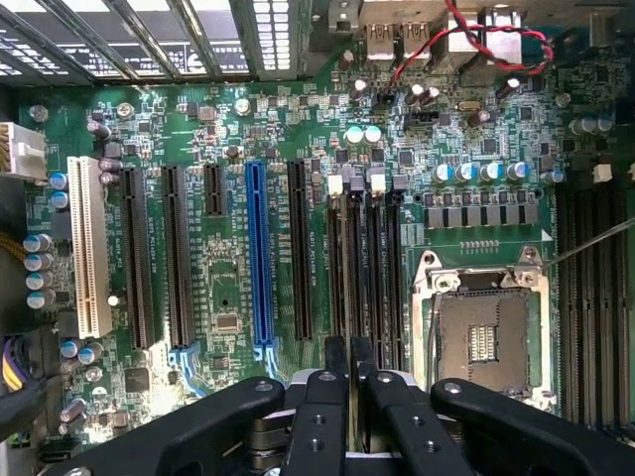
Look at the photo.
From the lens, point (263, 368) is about 8.1 in away.
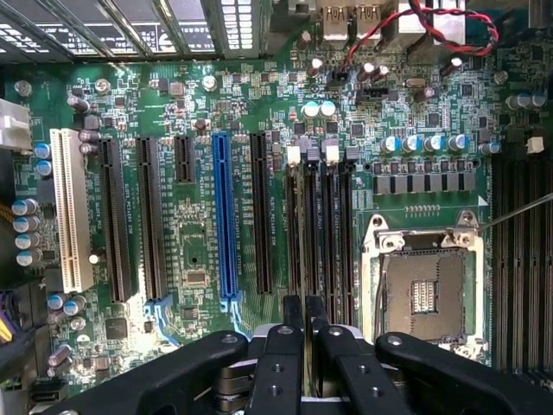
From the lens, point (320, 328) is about 4.8 in away.
